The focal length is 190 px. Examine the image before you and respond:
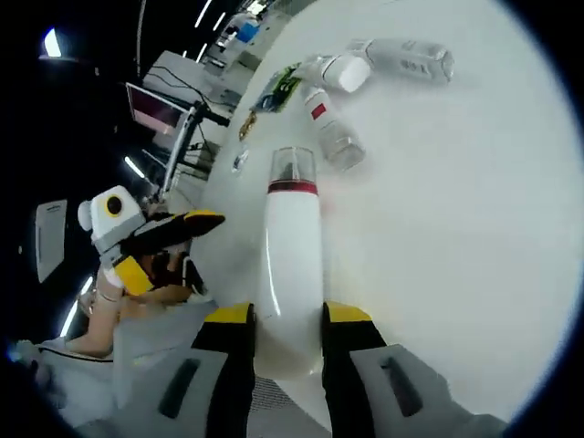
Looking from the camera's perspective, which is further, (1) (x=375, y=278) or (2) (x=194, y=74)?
(2) (x=194, y=74)

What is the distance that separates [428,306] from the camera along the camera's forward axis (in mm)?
78

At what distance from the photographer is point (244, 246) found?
0.824 feet

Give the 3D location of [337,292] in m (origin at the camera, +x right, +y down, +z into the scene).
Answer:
(0.034, 0.052, 0.128)

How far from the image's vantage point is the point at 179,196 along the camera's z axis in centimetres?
159.6

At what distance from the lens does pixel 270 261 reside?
4.12 inches

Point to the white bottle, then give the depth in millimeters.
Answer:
[290, 274], 99 millimeters

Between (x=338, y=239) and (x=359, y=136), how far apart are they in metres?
0.088

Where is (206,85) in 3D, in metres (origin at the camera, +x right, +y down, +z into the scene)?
(-1.803, -2.948, 3.200)

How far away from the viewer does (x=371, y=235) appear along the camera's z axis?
0.392 feet

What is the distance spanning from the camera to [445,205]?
0.275 feet

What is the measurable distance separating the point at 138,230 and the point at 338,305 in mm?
233

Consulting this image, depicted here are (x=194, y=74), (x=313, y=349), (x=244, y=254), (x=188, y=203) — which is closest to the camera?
(x=313, y=349)

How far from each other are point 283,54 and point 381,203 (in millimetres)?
522

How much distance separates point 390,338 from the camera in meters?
0.089

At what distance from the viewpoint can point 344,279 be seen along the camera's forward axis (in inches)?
4.99

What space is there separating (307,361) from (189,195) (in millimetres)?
1854

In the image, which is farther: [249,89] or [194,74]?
[194,74]
